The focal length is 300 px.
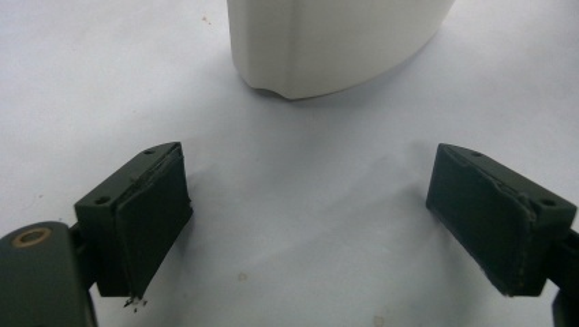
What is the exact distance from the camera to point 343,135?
0.380 ft

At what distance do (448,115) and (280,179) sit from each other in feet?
0.24

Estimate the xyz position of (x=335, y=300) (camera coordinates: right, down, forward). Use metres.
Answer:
(0.014, 0.043, 0.092)

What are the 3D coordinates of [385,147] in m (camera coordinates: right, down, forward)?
(0.037, -0.006, 0.114)

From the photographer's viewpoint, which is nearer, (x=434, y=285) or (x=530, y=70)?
(x=434, y=285)

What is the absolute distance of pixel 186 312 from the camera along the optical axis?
0.09 m

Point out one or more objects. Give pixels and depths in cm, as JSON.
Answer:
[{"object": "blue pump", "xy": [328, 41], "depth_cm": 9.7}]

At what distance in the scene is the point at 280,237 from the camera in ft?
0.33

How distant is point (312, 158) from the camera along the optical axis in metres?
0.11

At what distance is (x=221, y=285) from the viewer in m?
0.09

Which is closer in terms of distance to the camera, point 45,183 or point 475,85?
point 45,183

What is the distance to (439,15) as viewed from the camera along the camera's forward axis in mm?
124

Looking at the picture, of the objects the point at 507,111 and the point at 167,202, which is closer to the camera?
the point at 167,202

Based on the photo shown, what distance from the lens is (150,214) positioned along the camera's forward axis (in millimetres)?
73

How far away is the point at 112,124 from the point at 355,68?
97 millimetres

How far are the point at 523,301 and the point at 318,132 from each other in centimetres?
8.3

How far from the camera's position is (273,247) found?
98 millimetres

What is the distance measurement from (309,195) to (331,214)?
0.01m
